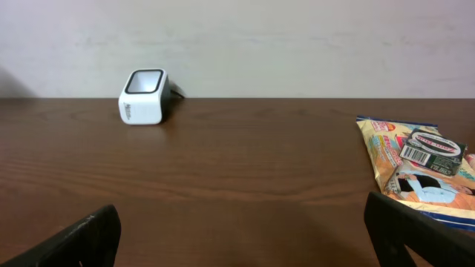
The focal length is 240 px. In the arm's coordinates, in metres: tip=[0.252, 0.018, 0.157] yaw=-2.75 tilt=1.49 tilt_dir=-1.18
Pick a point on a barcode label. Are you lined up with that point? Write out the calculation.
Barcode label: at (411, 154)
Where the gripper would land if lowered vertically: below the image
Offset right in the image ≈ 0.235 m
Offset up in the image ≈ 0.204 m
Image right, in the arm's axes = (cos(yaw), sin(yaw)) = (cos(-2.75), sin(-2.75)) = (-0.924, -0.382)
Image up, in the arm's axes = (-sin(yaw), cos(yaw)) = (0.382, -0.924)
Move = offset right * image right + offset up * image up = 0.235 * (-0.924, -0.382) + 0.204 * (0.382, -0.924) = (-0.139, -0.278) m
Goal = tip + move = (0.252, 0.018) + (-0.139, -0.278) = (0.113, -0.260) m
Length of the move = sqrt((-0.139)^2 + (-0.278)^2) = 0.311 m
Lined up (within 0.02 m)? 0.311 >= 0.02, so no
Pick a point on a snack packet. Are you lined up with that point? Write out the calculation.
Snack packet: at (438, 193)
Where the gripper would land if lowered vertically: below the image
Offset right in the image ≈ 0.233 m
Offset up in the image ≈ 0.145 m
Image right, in the arm's axes = (cos(yaw), sin(yaw)) = (cos(-2.75), sin(-2.75)) = (-0.924, -0.382)
Image up, in the arm's axes = (-sin(yaw), cos(yaw)) = (0.382, -0.924)
Move = offset right * image right + offset up * image up = 0.233 * (-0.924, -0.382) + 0.145 * (0.382, -0.924) = (-0.160, -0.223) m
Goal = tip + move = (0.252, 0.018) + (-0.160, -0.223) = (0.092, -0.205) m
Length of the move = sqrt((-0.160)^2 + (-0.223)^2) = 0.274 m
Lined up (within 0.02 m)? 0.274 >= 0.02, so no
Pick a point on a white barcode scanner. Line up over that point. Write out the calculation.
White barcode scanner: at (144, 99)
Where the gripper would land if lowered vertically: below the image
Offset right in the image ≈ -0.189 m
Offset up in the image ≈ 0.389 m
Image right, in the arm's axes = (cos(yaw), sin(yaw)) = (cos(-2.75), sin(-2.75)) = (-0.924, -0.382)
Image up, in the arm's axes = (-sin(yaw), cos(yaw)) = (0.382, -0.924)
Move = offset right * image right + offset up * image up = -0.189 * (-0.924, -0.382) + 0.389 * (0.382, -0.924) = (0.323, -0.287) m
Goal = tip + move = (0.252, 0.018) + (0.323, -0.287) = (0.575, -0.269) m
Length of the move = sqrt(0.323^2 + (-0.287)^2) = 0.432 m
Lined up before moving (within 0.02 m)? 0.432 >= 0.02, so no
